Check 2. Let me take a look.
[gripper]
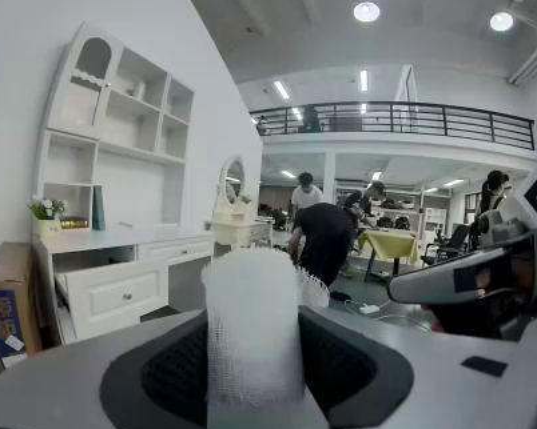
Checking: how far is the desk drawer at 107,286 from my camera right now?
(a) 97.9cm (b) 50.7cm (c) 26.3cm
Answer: (b) 50.7cm
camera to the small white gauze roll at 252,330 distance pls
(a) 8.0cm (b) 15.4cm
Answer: (a) 8.0cm
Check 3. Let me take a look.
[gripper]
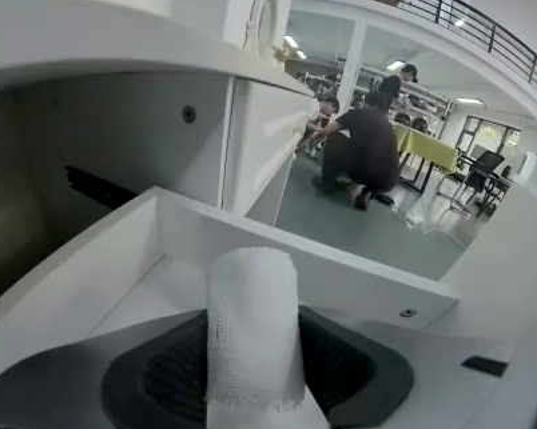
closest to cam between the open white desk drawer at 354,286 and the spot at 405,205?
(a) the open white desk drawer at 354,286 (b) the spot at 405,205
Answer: (a) the open white desk drawer at 354,286
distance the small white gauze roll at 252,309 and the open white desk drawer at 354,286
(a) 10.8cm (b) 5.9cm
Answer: (a) 10.8cm
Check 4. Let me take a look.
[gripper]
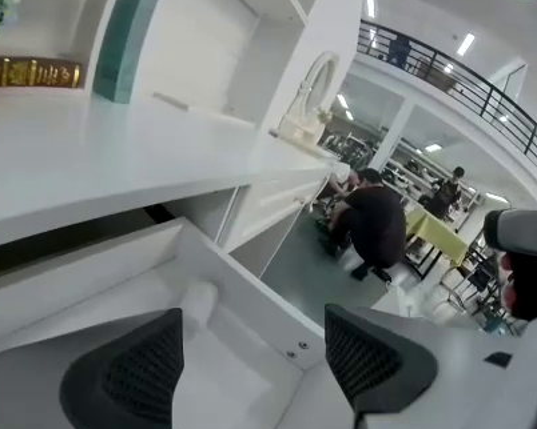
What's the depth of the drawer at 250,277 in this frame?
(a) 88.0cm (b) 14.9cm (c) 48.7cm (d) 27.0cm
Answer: (d) 27.0cm
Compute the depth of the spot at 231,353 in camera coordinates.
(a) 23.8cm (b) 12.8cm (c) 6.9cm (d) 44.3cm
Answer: (a) 23.8cm
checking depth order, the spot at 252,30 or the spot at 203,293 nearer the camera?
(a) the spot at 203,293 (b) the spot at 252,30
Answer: (a) the spot at 203,293
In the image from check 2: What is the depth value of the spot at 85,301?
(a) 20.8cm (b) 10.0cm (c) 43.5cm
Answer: (c) 43.5cm
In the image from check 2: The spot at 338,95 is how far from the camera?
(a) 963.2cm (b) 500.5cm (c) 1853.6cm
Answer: (b) 500.5cm
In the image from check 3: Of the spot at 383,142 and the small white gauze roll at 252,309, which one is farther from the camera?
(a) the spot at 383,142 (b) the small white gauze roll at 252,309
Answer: (a) the spot at 383,142
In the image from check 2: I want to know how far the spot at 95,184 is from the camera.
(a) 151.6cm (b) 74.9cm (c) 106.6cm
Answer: (c) 106.6cm
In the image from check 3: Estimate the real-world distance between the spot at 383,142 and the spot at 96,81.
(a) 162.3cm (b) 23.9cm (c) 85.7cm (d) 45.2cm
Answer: (a) 162.3cm
